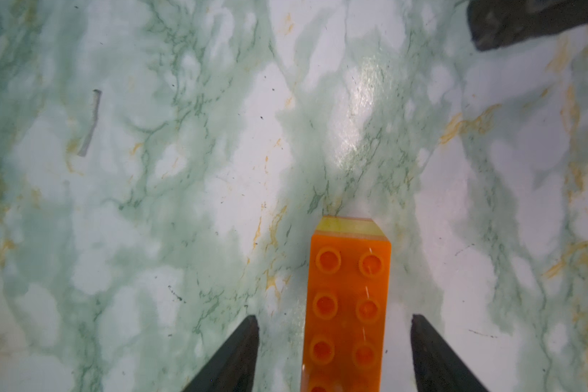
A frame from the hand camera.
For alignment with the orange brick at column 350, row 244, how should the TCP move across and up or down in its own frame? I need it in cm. right by 0.8 cm, up by 3.1 cm
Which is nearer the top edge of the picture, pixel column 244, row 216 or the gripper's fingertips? pixel column 244, row 216
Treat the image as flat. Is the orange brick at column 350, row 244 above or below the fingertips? above
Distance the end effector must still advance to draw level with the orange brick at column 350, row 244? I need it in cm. 1.0 cm
